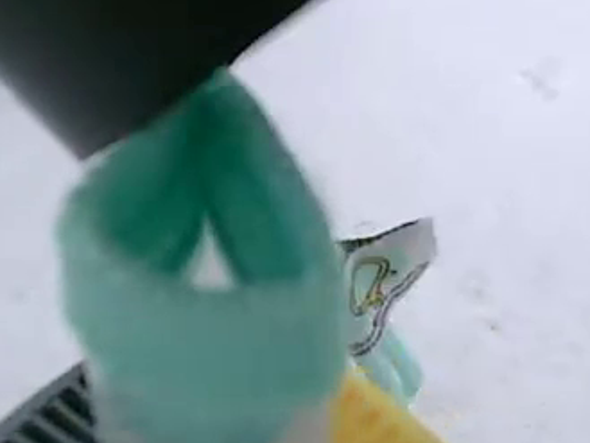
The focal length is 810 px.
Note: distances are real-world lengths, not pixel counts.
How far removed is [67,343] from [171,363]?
246 mm

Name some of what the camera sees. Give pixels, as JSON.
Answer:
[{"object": "small label", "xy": [388, 266]}]

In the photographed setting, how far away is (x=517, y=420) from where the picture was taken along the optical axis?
299mm

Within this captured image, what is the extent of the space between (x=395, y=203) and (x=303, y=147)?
0.06m

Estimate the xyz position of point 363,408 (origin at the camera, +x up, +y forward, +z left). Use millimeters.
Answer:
(-25, 112, -9)

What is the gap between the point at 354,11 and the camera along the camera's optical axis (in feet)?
1.71

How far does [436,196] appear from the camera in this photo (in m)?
0.39

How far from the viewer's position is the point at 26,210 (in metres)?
0.37

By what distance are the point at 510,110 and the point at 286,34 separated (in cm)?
14.5

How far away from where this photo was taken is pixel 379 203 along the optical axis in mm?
383

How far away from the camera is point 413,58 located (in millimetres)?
480

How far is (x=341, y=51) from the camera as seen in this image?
0.48m

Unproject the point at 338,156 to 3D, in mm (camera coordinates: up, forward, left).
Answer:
(33, 408, -22)

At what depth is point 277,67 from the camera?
46.9cm
